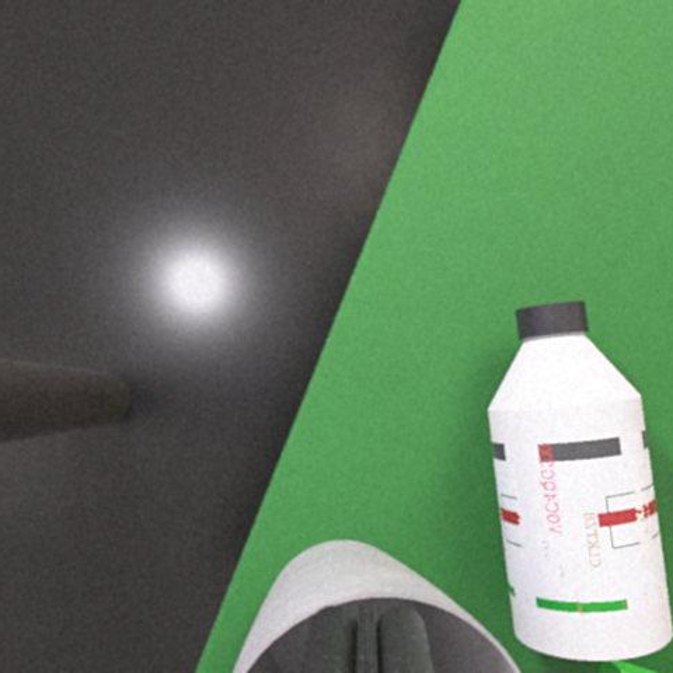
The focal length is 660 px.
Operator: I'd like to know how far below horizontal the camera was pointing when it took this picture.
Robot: 83 degrees
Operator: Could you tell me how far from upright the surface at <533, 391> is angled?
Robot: 35 degrees
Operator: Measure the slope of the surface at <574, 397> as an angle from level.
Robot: 36 degrees
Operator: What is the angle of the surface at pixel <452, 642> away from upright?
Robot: 6 degrees
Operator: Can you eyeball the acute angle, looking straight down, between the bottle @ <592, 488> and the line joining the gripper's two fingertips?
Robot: 83 degrees
